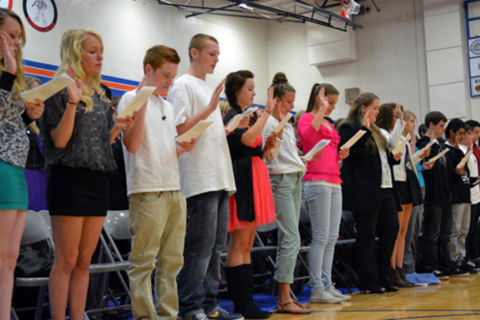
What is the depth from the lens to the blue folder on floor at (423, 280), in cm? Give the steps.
Opposite edges: (408, 279), (438, 278)
Real size parallel to the image plane: about 26.9 cm
Apparent size = sqrt((438 - 408)^2 + (279 - 278)^2) = 30 px
Focal length: about 550 px
Depth = focal length * real size / apparent size = 550 * 26.9 / 30 = 493.2 cm
